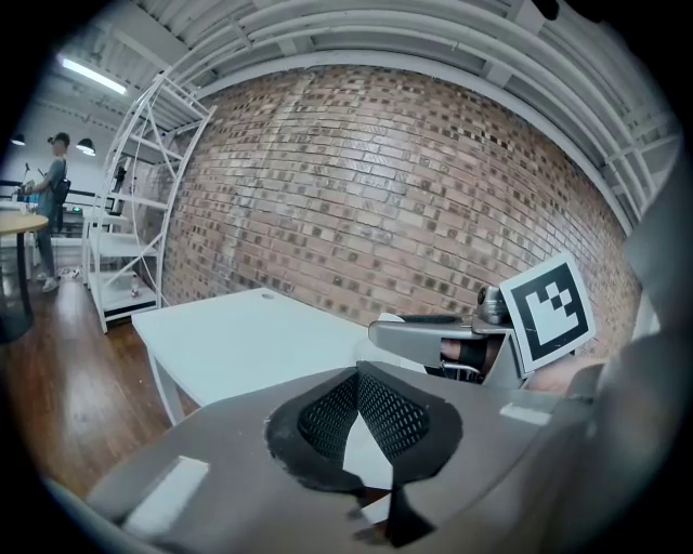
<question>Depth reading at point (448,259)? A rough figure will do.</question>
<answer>around 657 millimetres</answer>
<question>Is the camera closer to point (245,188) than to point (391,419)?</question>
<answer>no</answer>
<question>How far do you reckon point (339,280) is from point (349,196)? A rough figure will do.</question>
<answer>around 393 millimetres</answer>
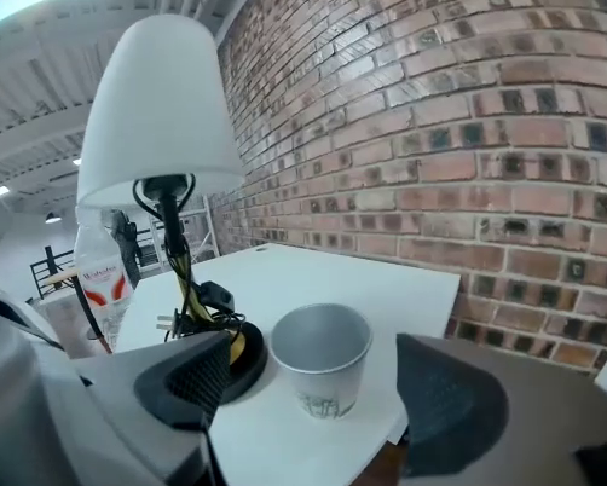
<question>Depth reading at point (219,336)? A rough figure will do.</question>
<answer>around 75 millimetres</answer>
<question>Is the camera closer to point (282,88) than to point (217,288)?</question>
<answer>no</answer>
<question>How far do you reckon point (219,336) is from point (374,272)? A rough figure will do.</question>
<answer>around 395 millimetres</answer>
